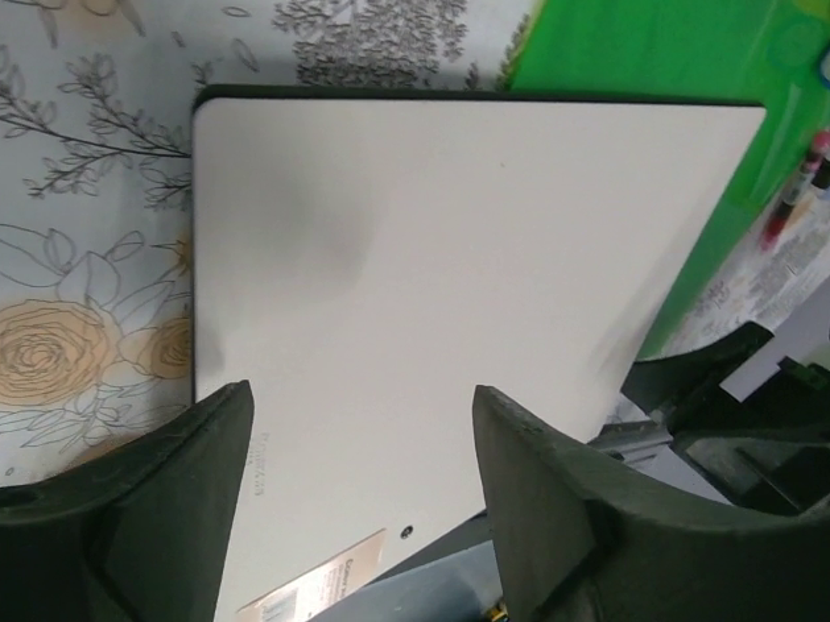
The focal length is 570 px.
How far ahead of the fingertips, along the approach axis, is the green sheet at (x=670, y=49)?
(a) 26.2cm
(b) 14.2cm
b
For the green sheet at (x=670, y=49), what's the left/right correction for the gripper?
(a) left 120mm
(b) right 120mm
b
